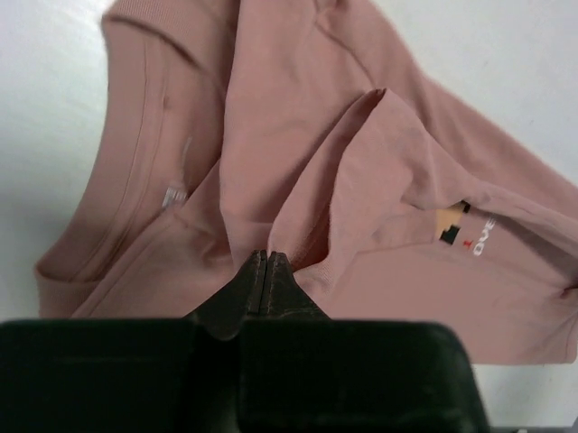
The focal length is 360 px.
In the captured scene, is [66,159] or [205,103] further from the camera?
[205,103]

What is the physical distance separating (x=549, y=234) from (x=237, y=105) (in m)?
0.331

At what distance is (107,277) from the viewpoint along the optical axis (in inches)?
7.94

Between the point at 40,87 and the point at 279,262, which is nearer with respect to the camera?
the point at 279,262

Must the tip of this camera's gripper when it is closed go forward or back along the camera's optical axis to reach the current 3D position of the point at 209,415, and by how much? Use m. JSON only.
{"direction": "back", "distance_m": 0.099}

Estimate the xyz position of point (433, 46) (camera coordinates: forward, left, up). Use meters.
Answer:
(0.254, -0.109, 0.125)

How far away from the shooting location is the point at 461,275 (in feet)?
1.145

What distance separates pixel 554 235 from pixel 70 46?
1.371ft

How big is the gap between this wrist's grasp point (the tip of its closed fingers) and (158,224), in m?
0.089

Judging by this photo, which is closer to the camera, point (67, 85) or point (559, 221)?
point (67, 85)

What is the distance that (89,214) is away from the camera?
19.1cm

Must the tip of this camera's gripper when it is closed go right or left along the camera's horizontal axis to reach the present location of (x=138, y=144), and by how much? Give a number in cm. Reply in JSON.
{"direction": "left", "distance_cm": 7.2}

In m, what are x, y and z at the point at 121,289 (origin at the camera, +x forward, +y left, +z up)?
(0.207, 0.094, -0.041)

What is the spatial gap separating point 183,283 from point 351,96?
16.6cm

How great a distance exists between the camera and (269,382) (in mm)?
31

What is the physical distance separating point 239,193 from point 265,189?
0.72 inches

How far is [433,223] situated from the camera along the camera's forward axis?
0.296 m

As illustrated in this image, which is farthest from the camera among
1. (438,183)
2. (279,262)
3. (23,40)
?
(438,183)

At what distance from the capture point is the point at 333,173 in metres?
0.228

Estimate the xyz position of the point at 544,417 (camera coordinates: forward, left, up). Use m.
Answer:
(0.552, -0.412, -0.310)

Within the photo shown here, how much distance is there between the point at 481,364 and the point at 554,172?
237 mm

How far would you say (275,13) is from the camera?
20.0cm

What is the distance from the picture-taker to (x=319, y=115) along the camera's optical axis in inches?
9.18

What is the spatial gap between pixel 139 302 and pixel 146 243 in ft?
0.128

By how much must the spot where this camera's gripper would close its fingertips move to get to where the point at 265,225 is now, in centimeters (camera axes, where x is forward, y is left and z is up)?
(5.7, 0.4, 1.3)

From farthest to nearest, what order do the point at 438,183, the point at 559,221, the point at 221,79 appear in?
the point at 559,221, the point at 438,183, the point at 221,79

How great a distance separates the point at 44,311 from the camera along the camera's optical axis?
196mm
